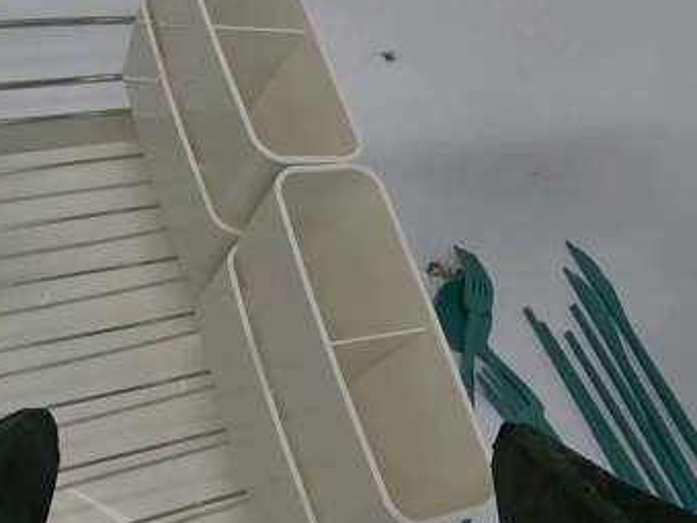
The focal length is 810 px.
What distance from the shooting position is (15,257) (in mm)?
400

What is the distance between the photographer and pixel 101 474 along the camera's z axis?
1.200 ft

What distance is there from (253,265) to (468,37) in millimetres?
382

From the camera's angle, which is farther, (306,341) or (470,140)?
(470,140)

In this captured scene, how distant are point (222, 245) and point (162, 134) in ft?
0.21

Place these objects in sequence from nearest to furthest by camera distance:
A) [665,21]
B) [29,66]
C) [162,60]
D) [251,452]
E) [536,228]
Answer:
[251,452], [162,60], [29,66], [536,228], [665,21]

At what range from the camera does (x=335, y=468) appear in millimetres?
255

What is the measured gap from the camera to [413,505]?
0.893ft

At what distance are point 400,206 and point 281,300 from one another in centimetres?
25.9

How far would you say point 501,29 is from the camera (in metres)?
0.63

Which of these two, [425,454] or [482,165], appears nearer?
[425,454]

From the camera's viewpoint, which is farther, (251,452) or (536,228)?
(536,228)

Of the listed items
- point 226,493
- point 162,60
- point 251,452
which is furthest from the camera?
point 226,493

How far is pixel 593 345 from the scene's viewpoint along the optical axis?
0.52 meters

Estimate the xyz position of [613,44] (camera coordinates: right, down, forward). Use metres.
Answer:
(0.209, -0.170, 0.667)

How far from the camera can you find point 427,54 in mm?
592

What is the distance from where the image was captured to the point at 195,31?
11.98 inches

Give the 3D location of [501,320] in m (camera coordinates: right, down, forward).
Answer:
(0.094, 0.038, 0.505)

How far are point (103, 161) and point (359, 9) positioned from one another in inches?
9.47

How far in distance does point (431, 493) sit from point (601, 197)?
14.52 inches

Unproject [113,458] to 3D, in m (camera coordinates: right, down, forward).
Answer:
(-0.107, 0.089, 0.354)

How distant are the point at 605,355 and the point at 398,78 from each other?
232 mm

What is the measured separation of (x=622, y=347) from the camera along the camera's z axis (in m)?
0.52
